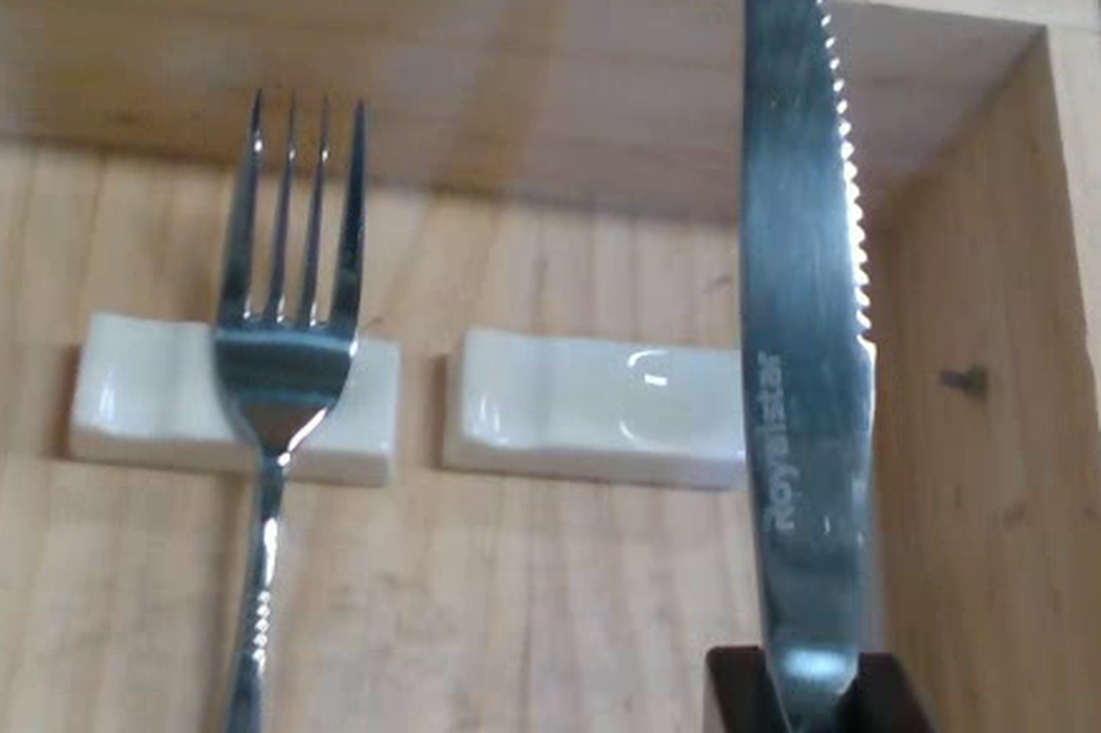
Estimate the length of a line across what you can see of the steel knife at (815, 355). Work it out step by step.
Real span ≈ 1.5 cm
Edge pixels: (741, 356), (872, 355)
Span in pixels = √((872 - 741)² + (356 - 355)²) = 131 px
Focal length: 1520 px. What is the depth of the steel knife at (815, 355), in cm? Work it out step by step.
Distance = focal length × real span / span in pixels = 1520 × 1.5 / 131 = 17.4 cm
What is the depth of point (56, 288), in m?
0.380
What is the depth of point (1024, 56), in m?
0.362
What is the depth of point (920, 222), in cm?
40.3
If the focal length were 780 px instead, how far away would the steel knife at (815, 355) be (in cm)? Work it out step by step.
Distance = focal length × real span / span in pixels = 780 × 1.5 / 131 = 8.9 cm
